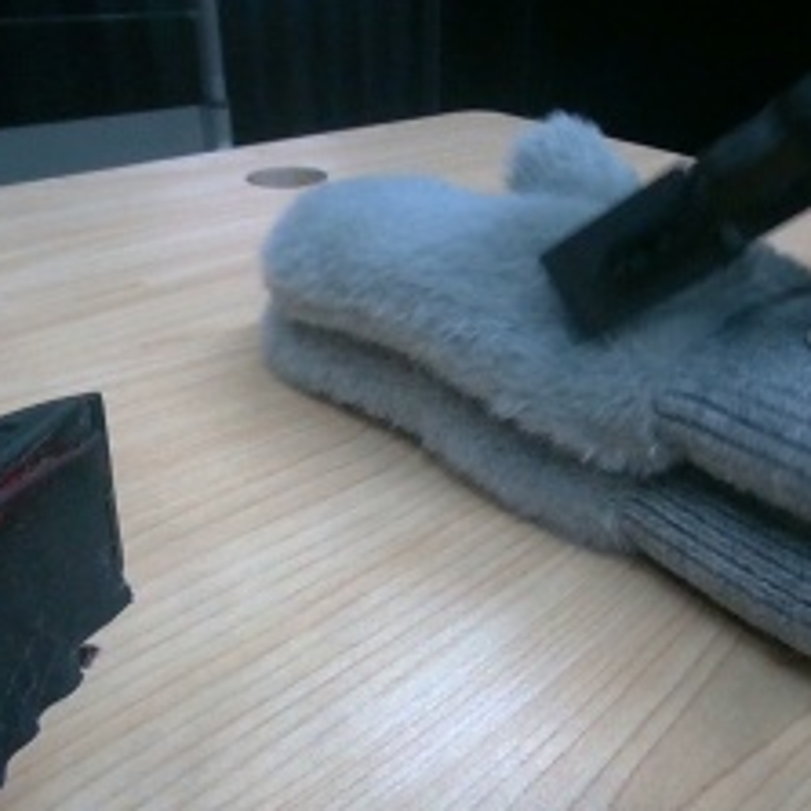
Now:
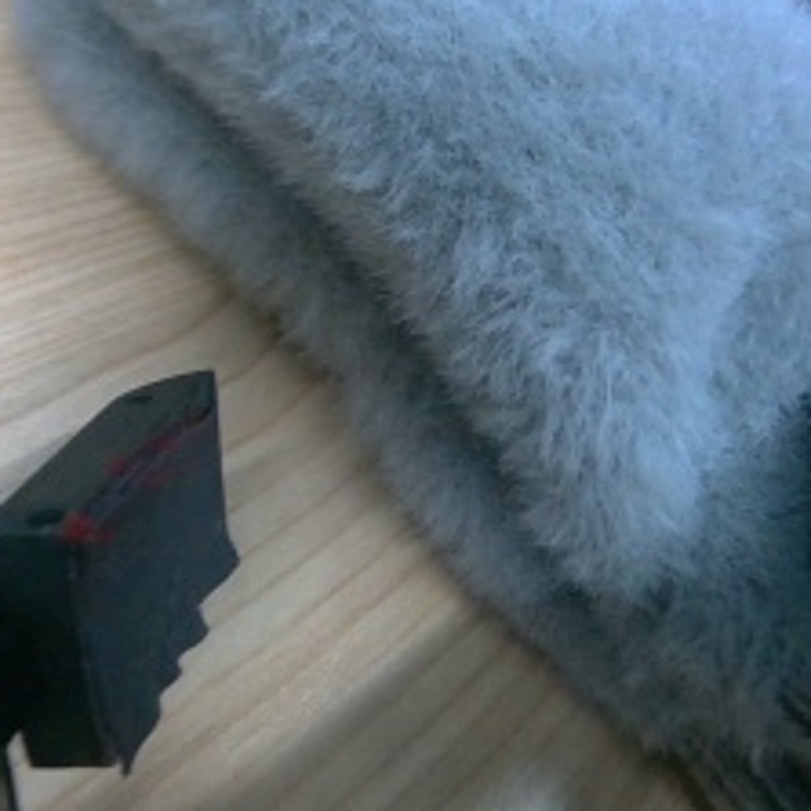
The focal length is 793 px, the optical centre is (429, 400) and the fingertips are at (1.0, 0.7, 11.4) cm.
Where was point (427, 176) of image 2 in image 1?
[427, 308]
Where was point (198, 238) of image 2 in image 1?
[345, 395]
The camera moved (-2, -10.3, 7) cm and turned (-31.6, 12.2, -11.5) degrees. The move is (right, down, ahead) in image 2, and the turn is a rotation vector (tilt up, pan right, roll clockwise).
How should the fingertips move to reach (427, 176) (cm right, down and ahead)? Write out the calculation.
In image 1: (427, 308)
Lens distortion: small
Corrected for the turn = (427, 308) rotated by (31.6, -12.2, 11.5) degrees = (306, -251)
Parallax in y = -251 − 176 = -427 px
Pixels from centre = -251 − 400 = -651 px
Depth = (focal length × move down − pixels from centre × move ahead) / parallax = (793 × (-10.3) − (-651) × 7) / (-427) = (-8167.9 − (-4557)) / (-427) = -3610.9 / (-427) = 8.5 cm
Right of the camera = (x − centre x) × depth / focal length = (427 − 429) × 8.5 / 793 = 0.0 cm
Down from the camera = (y − centre y) × depth / focal length = (176 − 400) × 8.5 / 793 = -2.4 cm
Offset = (right, down, depth) − fingertips = (0.0, -2.4, 8.5) − (1.0, 0.7, 11.4) = (-1.0, -3.1, -2.9) cm
Between the fingers? no
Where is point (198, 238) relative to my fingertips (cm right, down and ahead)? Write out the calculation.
In image 1: (345, 395)
Lens distortion: small
Corrected for the turn = (345, 395) rotated by (31.6, -12.2, 11.5) degrees = (186, -151)
Parallax in y = -151 − 238 = -389 px
Pixels from centre = -151 − 400 = -551 px
Depth = (focal length × move down − pixels from centre × move ahead) / parallax = (793 × (-10.3) − (-551) × 7) / (-389) = (-8167.9 − (-3857)) / (-389) = -4310.9 / (-389) = 11.1 cm
Right of the camera = (x − centre x) × depth / focal length = (198 − 429) × 11.1 / 793 = -3.2 cm
Down from the camera = (y − centre y) × depth / focal length = (238 − 400) × 11.1 / 793 = -2.3 cm
Offset = (right, down, depth) − fingertips = (-3.2, -2.3, 11.1) − (1.0, 0.7, 11.4) = (-4.2, -3.0, -0.3) cm
Between the fingers? no
